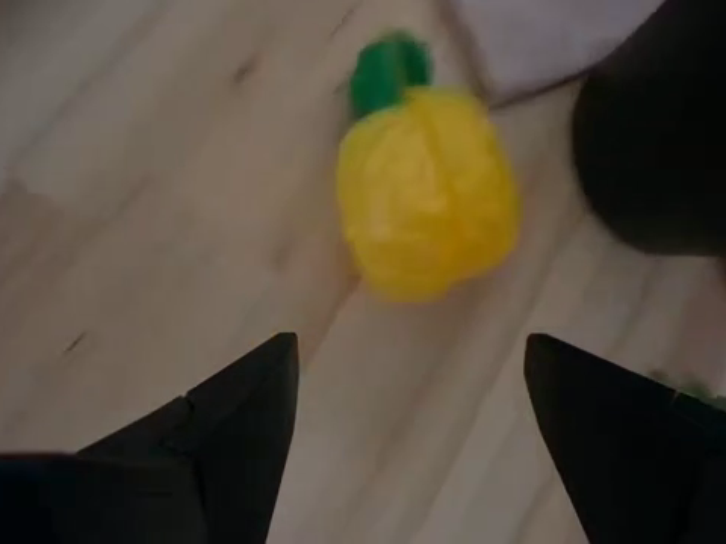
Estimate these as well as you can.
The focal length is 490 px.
Prompt: Order point [560, 112] and point [254, 197] by distance to the camera: which is closest? Return JSON.
Response: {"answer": "point [254, 197]"}

Prompt: How far apart, point to point, are the yellow fruit at [428, 192] and point [489, 274]? (Unit: inches) A rough figure will do. Return JSON.
Response: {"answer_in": 2}

Prompt: Which is the closer of the two, the yellow fruit at [428, 192] or point [456, 398]? Return JSON.
Response: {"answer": "yellow fruit at [428, 192]"}

Prompt: what depth is point [425, 484] at
(Unit: inches) A rough figure will do. Return JSON.
Response: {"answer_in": 6}

Prompt: Where along the depth axis is point [430, 340], counting from the camera? (Unit: inches) A rough figure will do. Return JSON.
Response: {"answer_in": 6}

Prompt: Estimate how far from the lens point [489, 274] is. (Unit: inches) A rough figure will do. Return JSON.
Response: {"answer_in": 6}

Prompt: Could you estimate how far point [536, 478] is from the camera? (Unit: inches) A rough figure will do. Return JSON.
Response: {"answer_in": 6}

